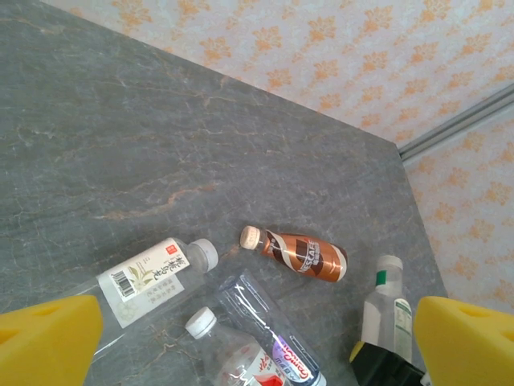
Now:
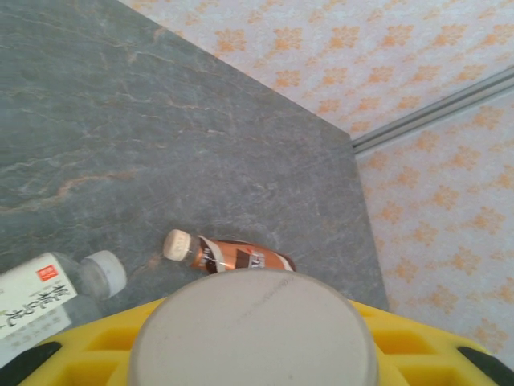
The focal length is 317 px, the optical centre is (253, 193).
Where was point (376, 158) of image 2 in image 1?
[424, 162]
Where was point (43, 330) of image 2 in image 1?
[167, 292]
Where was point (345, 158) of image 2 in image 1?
[392, 165]
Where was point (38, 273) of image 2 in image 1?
[166, 249]
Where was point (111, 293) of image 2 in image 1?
[209, 268]
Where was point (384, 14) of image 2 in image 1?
[408, 37]
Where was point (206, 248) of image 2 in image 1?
[272, 238]
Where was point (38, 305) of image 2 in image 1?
[169, 269]
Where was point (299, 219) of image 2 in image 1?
[350, 220]
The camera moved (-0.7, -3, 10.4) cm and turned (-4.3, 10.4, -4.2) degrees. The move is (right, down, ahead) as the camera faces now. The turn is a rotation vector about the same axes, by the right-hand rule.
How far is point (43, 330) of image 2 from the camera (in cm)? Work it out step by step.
In image 1: (167, 292)
Lens distortion: small
With the camera's turn undone = (167, 292) rotated by (4.3, -10.4, 4.2) degrees = (97, 263)
Shift in y = 263 - 330 = -67 px
Pixels from centre = 263 - 193 = 70 px
Depth = (focal length * move down - pixels from centre * move ahead) / shift = (317 * (-3) - 70 * 10.4) / (-67) = (-951 - 728) / (-67) = -1679 / (-67) = 25.1 cm
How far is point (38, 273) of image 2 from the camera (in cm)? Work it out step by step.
In image 1: (166, 249)
Lens distortion: small
With the camera's turn undone = (166, 249) rotated by (4.3, -10.4, 4.2) degrees = (98, 219)
Shift in x = 98 - 38 = 60 px
Pixels from centre = 98 - 253 = -155 px
Depth = (focal length * move right - pixels from centre * move ahead) / shift = (317 * (-0.7) - (-155) * 10.4) / 60 = (-221.9 - (-1612)) / 60 = 1390.1 / 60 = 23.2 cm
